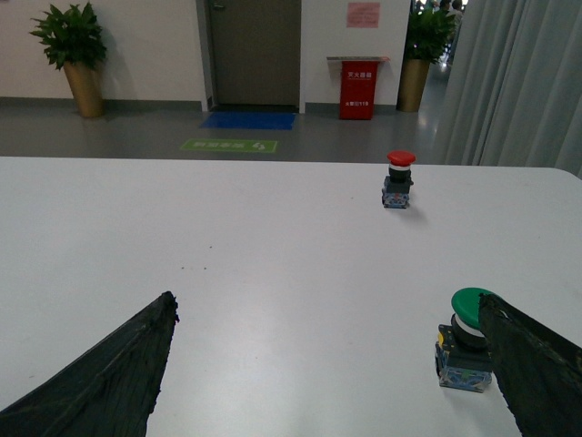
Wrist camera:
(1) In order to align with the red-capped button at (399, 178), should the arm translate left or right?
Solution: Right
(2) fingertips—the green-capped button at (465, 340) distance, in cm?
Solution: 19.3 centimetres
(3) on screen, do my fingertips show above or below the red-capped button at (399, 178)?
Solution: Below
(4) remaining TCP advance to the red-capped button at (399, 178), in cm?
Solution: 38.0 centimetres
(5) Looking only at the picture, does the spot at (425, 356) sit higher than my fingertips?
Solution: No
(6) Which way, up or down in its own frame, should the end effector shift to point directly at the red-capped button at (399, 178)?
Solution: Down
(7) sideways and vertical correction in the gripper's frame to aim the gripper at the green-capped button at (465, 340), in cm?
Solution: Right: 11.1 centimetres / down: 12.3 centimetres
